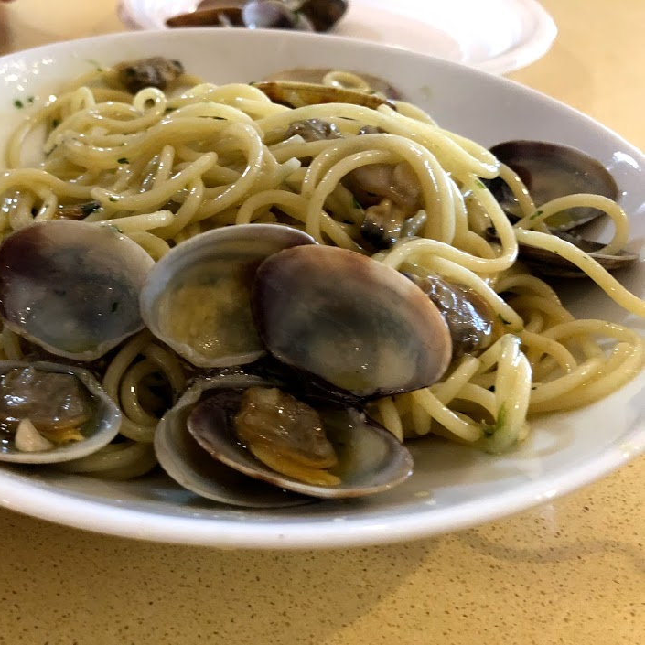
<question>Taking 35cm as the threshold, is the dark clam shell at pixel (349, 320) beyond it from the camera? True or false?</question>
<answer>false</answer>
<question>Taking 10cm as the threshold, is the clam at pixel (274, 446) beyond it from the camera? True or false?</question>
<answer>true</answer>
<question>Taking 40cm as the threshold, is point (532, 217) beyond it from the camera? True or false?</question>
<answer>false</answer>
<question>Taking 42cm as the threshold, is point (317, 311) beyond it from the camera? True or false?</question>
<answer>false</answer>
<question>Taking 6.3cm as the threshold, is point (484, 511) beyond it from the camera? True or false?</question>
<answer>true</answer>
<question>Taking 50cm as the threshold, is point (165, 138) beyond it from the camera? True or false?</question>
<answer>false</answer>
